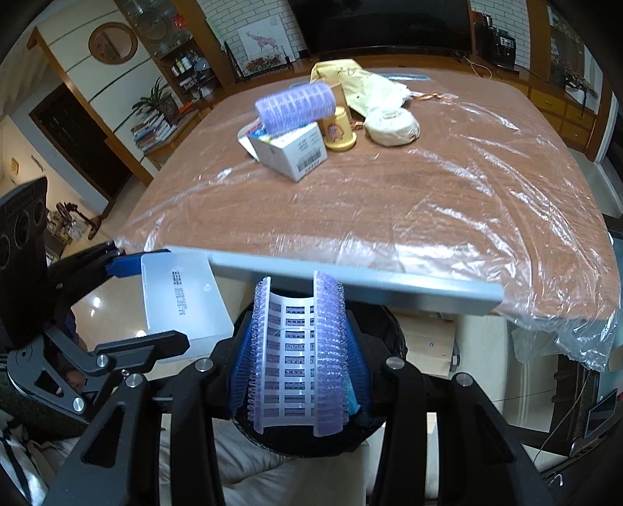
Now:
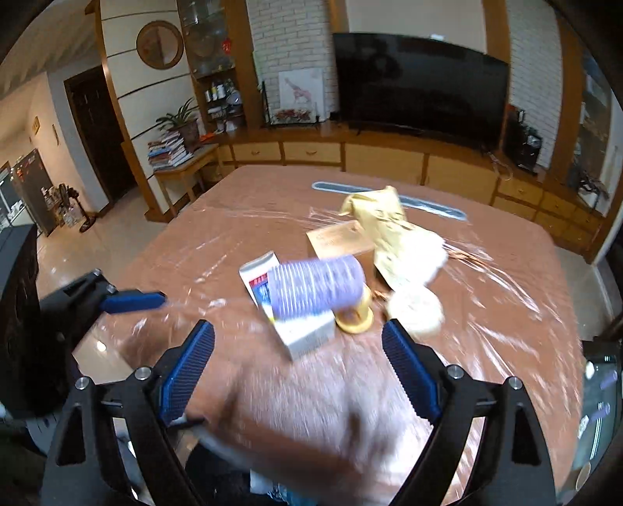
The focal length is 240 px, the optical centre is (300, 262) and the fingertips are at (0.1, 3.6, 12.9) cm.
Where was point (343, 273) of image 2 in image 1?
[312, 90]
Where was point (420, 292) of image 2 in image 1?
[391, 108]
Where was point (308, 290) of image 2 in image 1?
[289, 104]
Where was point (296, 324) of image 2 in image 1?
[287, 136]
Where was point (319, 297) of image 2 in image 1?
[298, 105]
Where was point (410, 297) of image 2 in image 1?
[382, 112]
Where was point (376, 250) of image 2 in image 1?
[346, 94]
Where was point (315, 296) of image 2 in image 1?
[294, 105]
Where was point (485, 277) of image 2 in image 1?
[458, 108]
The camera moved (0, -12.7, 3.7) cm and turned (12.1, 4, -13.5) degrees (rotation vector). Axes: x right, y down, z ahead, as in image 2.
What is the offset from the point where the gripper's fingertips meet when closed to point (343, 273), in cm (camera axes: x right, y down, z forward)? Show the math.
Same point in image 1: (312, 90)
Lens distortion: too large to triangulate
Depth ≈ 18.1 cm
Right of the camera = (x − centre x) × depth ÷ focal length = (343 − 300) × 18.1 ÷ 240 = 3.2 cm
Down from the camera = (y − centre y) × depth ÷ focal length = (273 − 262) × 18.1 ÷ 240 = 0.8 cm
Offset = (right, down, depth) − fingertips = (3.2, 0.8, 18.1) − (0.1, 3.6, 12.9) = (3.1, -2.8, 5.2) cm
Would the fingertips close on that exact spot? no
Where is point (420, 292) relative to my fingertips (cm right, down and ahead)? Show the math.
Same point in image 1: (391, 108)
Lens distortion: too large to triangulate
Depth ≈ 21.7 cm
Right of the camera ≈ 12.0 cm
Down from the camera ≈ 2.9 cm
Offset = (right, down, depth) − fingertips = (12.0, 2.9, 21.7) − (0.1, 3.6, 12.9) = (11.9, -0.7, 8.8) cm
Would the fingertips close on that exact spot? no
